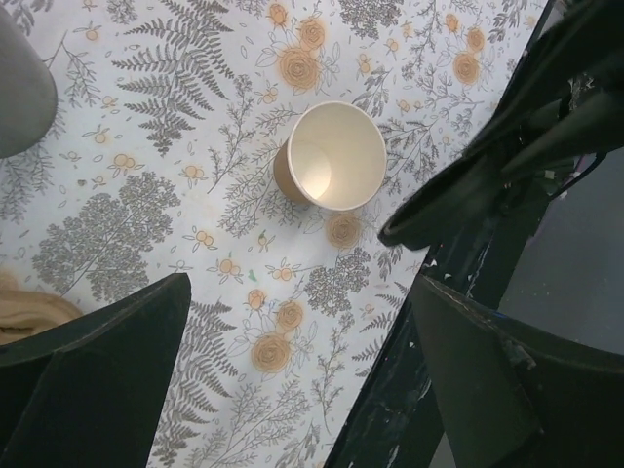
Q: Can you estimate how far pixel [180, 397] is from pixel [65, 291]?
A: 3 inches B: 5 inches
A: B
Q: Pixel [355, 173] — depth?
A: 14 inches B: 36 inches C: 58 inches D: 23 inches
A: A
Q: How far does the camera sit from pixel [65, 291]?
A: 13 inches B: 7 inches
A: A
